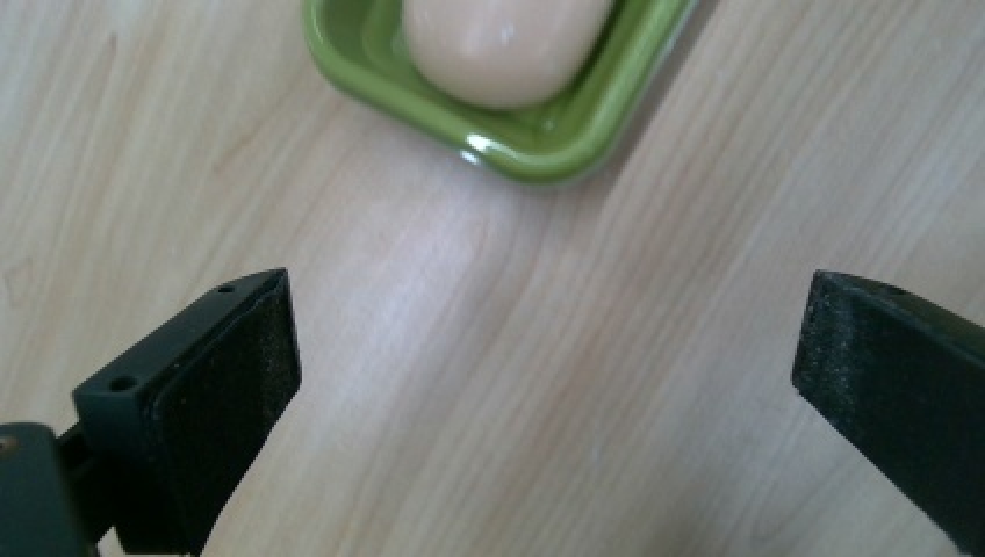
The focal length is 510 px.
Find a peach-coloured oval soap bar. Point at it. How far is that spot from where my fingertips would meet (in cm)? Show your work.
Where the fingertips would meet: at (535, 312), depth ≈ 11.4 cm
Peach-coloured oval soap bar: at (500, 52), depth ≈ 12.9 cm
Forward = object depth − fingertip depth = 12.9 − 11.4 = 1.5 cm
Right of the fingertips ≈ -0.8 cm
Down from the fingertips ≈ -6.5 cm
Total distance = √(forward² + right² + down²) = √(1.5² + (-0.8)² + (-6.5)²) = 6.7 cm
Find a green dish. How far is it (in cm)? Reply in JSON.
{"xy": [542, 145], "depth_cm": 13.4}
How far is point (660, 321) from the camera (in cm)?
16.4
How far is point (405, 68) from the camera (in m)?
0.146
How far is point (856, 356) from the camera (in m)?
0.079
